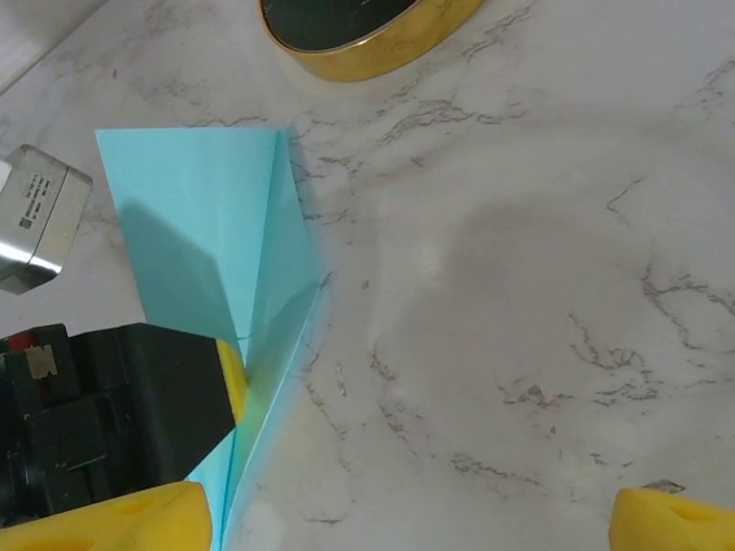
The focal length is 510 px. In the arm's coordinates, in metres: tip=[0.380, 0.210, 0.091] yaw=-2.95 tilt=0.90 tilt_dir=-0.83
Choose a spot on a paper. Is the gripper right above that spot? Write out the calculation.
Paper: pixel (222, 256)
Where the gripper would land: (551, 496)
Gap right in the image ≈ -0.136 m
Gap up in the image ≈ 0.102 m
Image right, in the arm's axes = (cos(yaw), sin(yaw)) = (cos(-2.95), sin(-2.95)) = (-0.982, -0.190)
Image up, in the arm's axes = (-sin(yaw), cos(yaw)) = (0.190, -0.982)
Move = gap right × image right + gap up × image up = -0.136 × (-0.982, -0.190) + 0.102 × (0.190, -0.982) = (0.153, -0.074) m
Goal = tip + move = (0.380, 0.210) + (0.153, -0.074) = (0.533, 0.136) m
Length of the move = √(0.153² + (-0.074)²) = 0.170 m
Lined up (within 0.02 m)? 0.170 ≥ 0.02, so no
